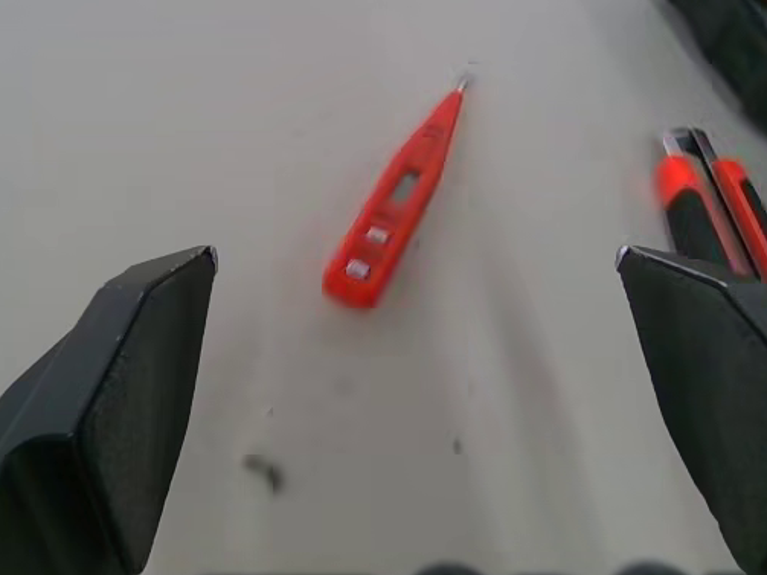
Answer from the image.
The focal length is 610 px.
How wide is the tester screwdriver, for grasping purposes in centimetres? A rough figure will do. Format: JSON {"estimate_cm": 2}
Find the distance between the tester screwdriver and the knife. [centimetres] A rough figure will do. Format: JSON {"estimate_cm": 10}
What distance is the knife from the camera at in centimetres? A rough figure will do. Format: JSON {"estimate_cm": 20}
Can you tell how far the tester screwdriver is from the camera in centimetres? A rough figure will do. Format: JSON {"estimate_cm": 19}
